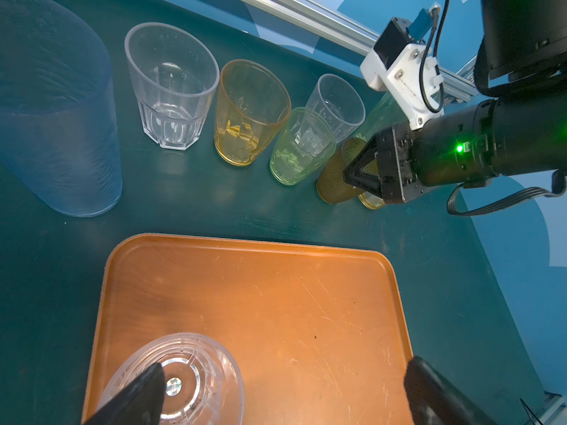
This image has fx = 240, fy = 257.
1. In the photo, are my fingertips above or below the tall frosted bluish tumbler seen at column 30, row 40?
below
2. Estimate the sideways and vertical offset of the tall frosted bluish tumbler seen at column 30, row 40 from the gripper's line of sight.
left: 159 mm, up: 123 mm
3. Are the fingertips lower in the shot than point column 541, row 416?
no
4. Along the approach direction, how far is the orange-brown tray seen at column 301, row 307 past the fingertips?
around 166 mm
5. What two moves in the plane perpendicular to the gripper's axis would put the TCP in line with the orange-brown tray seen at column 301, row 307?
right: 25 mm, down: 123 mm
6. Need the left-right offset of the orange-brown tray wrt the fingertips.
right: 25 mm
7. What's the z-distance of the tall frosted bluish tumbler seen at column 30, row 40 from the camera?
around 152 mm
